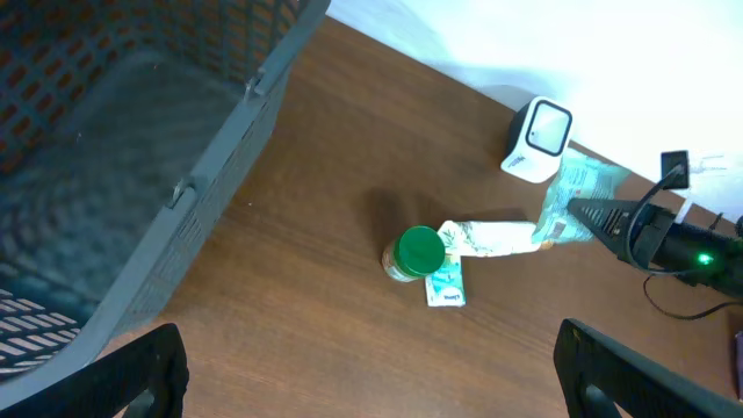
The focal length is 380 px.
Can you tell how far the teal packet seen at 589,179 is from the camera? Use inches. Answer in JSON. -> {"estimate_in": 18.6}
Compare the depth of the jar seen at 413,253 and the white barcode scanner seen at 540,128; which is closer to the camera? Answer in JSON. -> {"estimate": "jar"}
